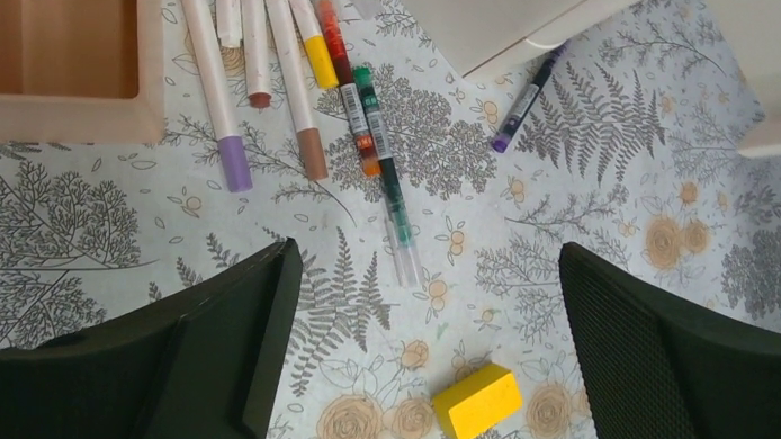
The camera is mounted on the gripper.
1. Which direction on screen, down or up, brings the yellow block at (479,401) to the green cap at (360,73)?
up
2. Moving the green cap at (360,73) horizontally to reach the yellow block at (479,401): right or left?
right
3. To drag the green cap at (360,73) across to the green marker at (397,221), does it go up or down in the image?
down
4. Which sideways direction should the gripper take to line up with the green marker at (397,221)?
left
